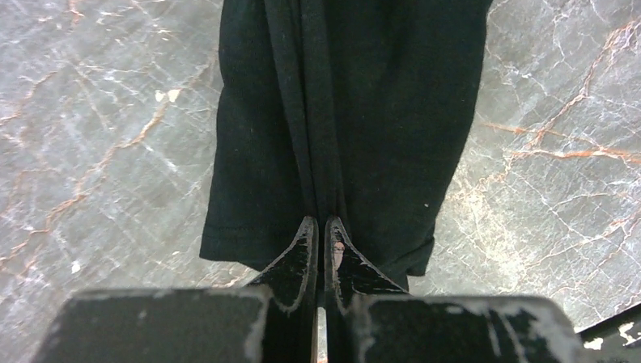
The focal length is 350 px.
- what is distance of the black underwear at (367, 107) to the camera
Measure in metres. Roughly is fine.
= 0.16
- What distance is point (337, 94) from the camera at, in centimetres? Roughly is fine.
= 15
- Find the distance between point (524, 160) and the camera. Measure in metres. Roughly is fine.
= 0.17
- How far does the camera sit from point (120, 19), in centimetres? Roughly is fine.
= 17
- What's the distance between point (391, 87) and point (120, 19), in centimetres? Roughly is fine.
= 14
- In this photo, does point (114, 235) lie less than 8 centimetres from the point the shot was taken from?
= no
